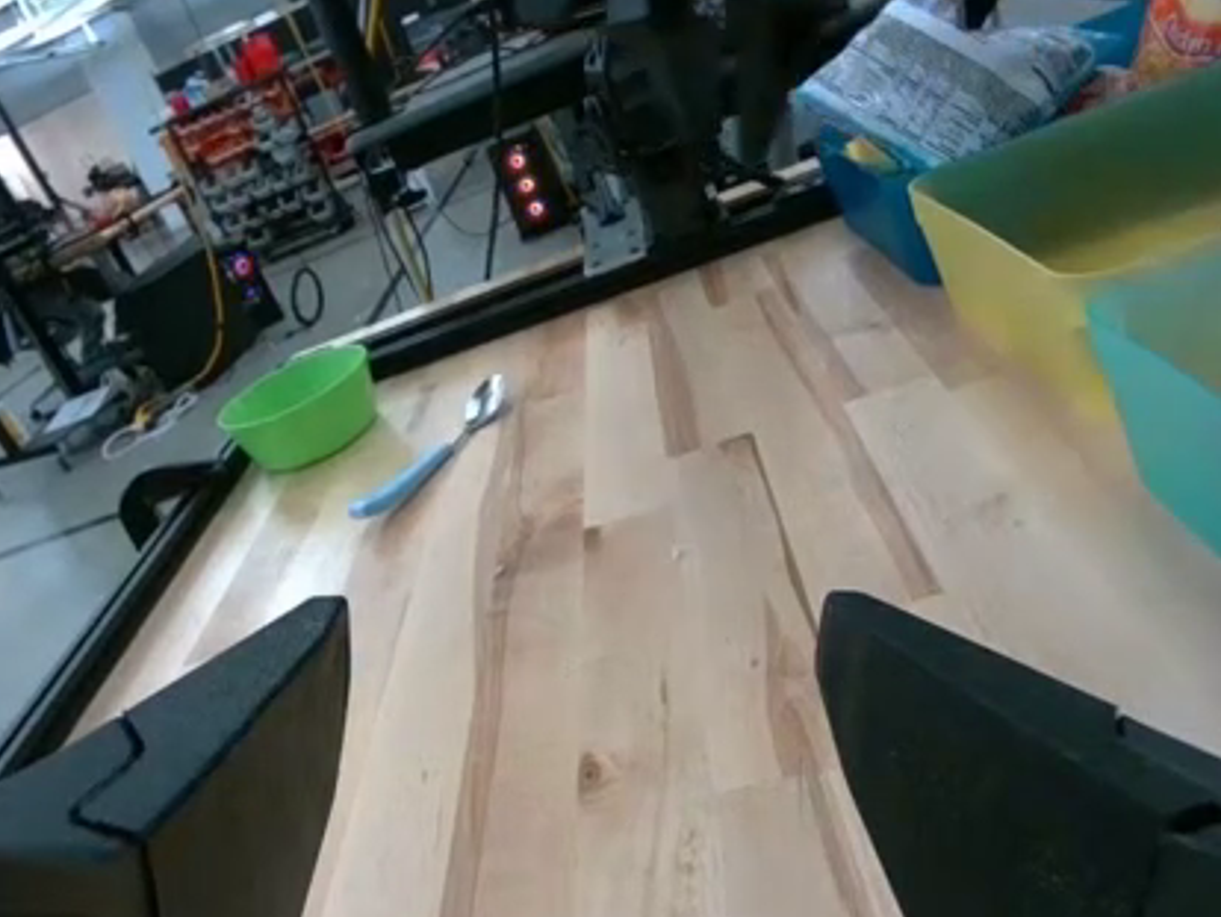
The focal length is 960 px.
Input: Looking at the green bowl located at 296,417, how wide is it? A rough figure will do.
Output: My estimate is 11 cm.
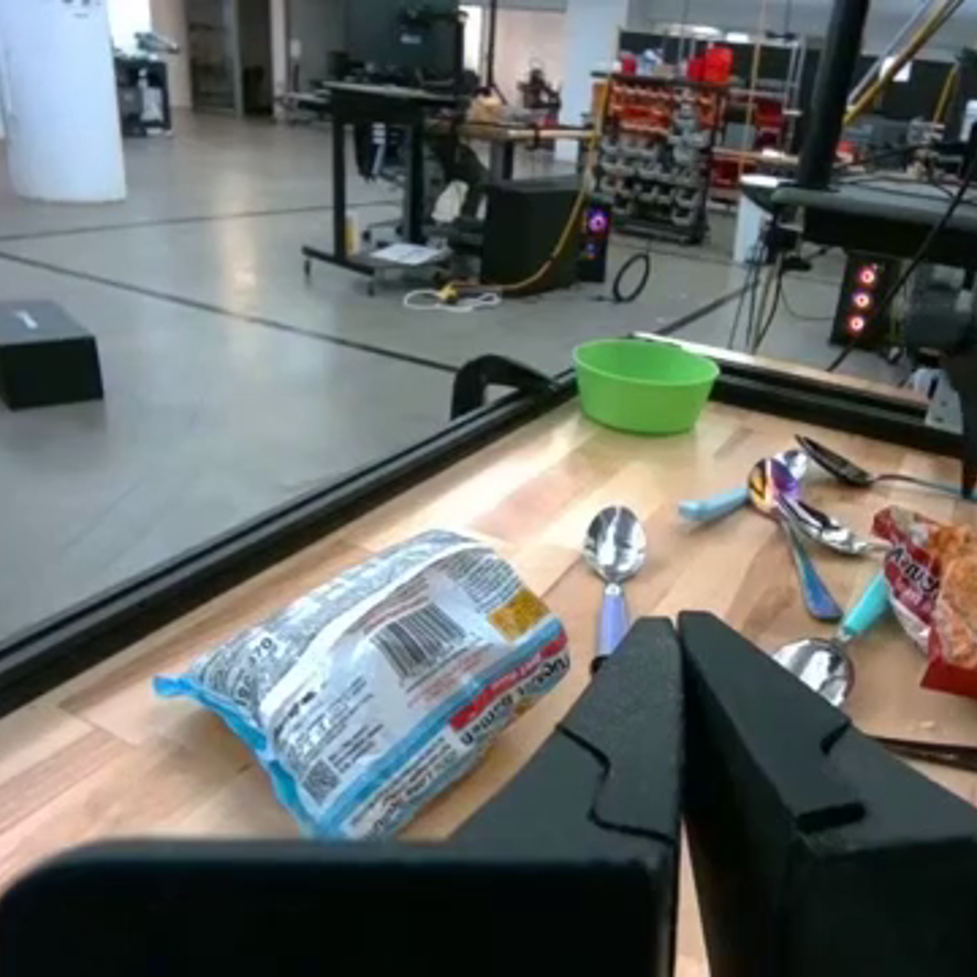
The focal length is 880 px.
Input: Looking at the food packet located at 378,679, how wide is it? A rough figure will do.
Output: My estimate is 11 cm.
